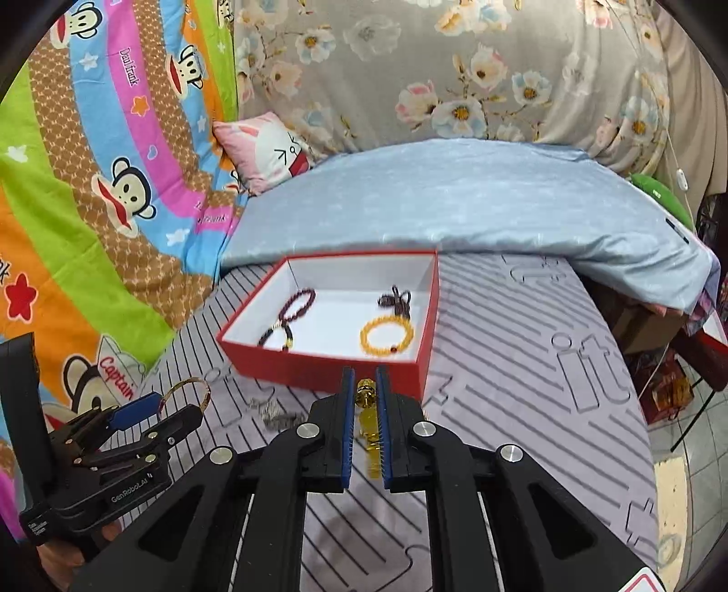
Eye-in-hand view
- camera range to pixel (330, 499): 20 cm
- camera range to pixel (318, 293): 43 cm
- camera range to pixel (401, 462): 7 cm
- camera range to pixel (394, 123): 98 cm
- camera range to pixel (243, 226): 68 cm
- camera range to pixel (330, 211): 62 cm
